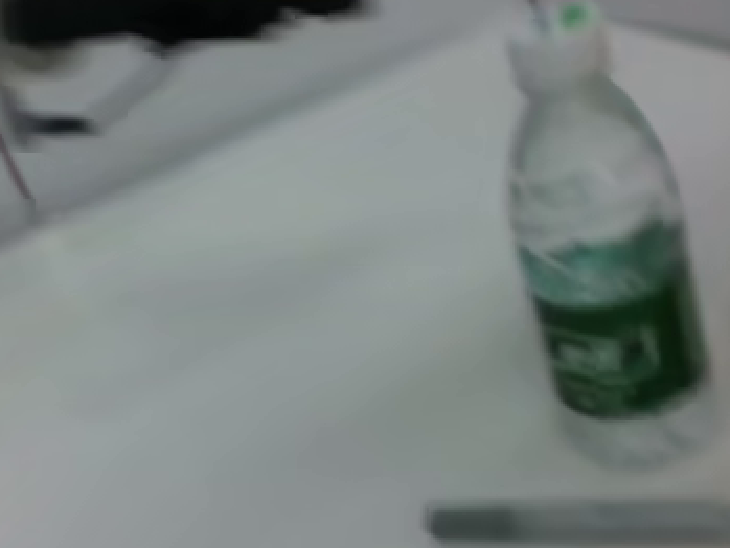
Pixel (647, 287) has a depth from the camera of 44.1 cm.
Between pixel (572, 30) and pixel (126, 76), the one that comes first in depth is pixel (572, 30).
Along the camera's viewing axis, pixel (99, 88) is 88.5 cm out.
The distance from the camera to pixel (55, 354) is 71.1 cm.
